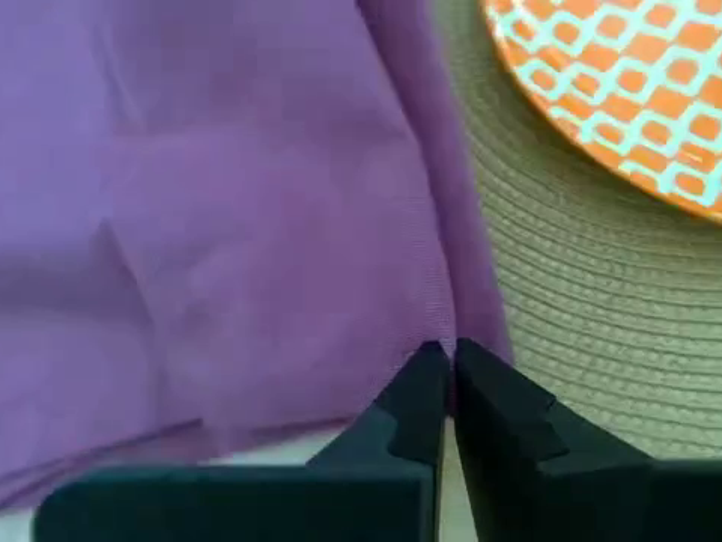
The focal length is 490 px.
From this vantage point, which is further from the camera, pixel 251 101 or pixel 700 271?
pixel 251 101

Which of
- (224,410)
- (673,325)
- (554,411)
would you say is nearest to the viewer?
(554,411)

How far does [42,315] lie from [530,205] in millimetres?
182

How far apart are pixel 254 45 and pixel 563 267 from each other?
0.14 m

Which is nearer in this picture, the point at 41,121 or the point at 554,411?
the point at 554,411

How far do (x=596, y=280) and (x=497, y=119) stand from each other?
0.07 metres

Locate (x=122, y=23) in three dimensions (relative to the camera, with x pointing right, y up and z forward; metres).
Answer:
(-0.095, 0.100, 0.205)

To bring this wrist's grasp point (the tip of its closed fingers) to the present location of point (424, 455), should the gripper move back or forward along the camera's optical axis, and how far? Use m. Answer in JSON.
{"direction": "back", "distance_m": 0.050}

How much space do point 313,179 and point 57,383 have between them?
0.391 feet

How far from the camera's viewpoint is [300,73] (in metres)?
0.18

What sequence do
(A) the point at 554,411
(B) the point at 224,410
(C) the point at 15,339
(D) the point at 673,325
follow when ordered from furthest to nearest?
1. (C) the point at 15,339
2. (B) the point at 224,410
3. (D) the point at 673,325
4. (A) the point at 554,411

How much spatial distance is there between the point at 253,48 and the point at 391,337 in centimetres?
12.0

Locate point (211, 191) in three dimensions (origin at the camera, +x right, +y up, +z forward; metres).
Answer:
(-0.053, 0.028, 0.180)

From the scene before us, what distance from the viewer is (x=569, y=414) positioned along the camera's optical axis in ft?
0.22

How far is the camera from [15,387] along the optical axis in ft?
0.62

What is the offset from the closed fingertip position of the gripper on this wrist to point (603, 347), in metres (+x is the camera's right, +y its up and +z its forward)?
(0.055, -0.003, 0.035)

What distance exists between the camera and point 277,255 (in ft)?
0.56

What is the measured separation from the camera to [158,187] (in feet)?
0.61

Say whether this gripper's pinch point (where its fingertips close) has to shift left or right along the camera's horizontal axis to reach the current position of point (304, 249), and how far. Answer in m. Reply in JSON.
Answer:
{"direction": "left", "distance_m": 0.039}

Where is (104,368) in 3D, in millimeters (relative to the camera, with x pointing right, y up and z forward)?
(-91, -35, 183)

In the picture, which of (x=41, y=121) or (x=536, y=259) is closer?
(x=536, y=259)

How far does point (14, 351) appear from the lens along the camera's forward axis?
0.634 ft

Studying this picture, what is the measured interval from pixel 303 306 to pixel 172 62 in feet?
0.37

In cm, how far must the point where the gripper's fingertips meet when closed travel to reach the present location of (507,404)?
3.8

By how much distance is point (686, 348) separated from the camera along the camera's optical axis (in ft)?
0.45

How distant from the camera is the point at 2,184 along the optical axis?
0.20 m

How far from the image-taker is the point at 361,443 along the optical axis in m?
0.06
